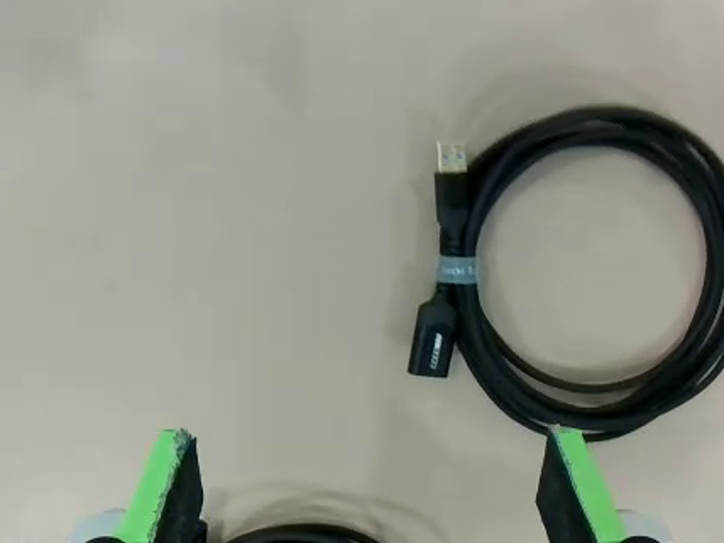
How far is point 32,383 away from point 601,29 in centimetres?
32.5

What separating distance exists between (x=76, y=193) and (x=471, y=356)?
0.643 feet

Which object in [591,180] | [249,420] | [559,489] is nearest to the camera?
[559,489]

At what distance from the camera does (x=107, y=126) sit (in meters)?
0.261

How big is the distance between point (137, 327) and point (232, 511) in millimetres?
103

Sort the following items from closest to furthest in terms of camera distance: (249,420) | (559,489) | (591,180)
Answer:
(559,489), (591,180), (249,420)

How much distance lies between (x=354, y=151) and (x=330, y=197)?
22 mm

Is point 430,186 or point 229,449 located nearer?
point 430,186

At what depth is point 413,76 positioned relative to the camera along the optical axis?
0.829 ft

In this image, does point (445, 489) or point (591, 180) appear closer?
point (591, 180)

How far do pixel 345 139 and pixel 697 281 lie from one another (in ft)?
0.576

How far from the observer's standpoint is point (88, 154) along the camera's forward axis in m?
0.263

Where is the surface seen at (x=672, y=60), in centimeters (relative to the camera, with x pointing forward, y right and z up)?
(24.5, 14.3, 9.8)

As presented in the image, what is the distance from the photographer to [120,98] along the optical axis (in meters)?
0.259

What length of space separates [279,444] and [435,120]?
6.43 inches

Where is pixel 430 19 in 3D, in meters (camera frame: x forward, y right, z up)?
(0.249, 0.030, 0.109)

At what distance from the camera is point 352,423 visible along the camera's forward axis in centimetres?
27.6

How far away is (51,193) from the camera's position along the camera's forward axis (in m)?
0.266

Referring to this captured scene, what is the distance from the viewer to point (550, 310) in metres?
0.264

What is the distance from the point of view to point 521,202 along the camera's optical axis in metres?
0.258

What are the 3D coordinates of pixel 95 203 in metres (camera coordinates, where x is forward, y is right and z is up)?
(0.266, -0.124, 0.032)

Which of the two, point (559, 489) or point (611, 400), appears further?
point (611, 400)

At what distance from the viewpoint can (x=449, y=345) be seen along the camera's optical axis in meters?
0.252
